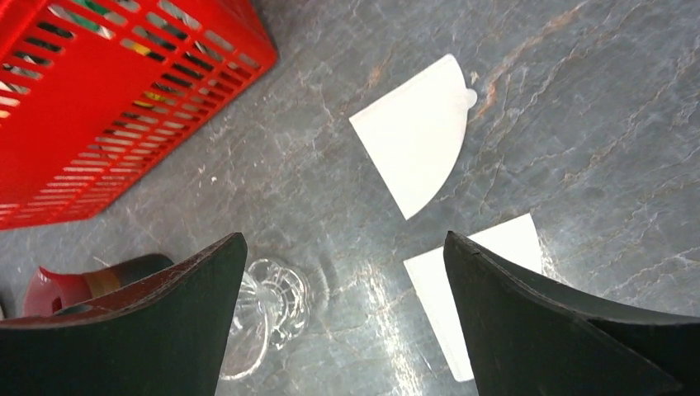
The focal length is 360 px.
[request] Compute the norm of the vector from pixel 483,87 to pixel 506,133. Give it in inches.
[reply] 1.8
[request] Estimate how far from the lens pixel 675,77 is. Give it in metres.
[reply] 0.263
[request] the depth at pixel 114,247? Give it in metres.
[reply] 0.506
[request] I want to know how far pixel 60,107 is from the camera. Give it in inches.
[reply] 11.8
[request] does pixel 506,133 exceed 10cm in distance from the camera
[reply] Yep
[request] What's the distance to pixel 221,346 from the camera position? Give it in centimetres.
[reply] 12.0
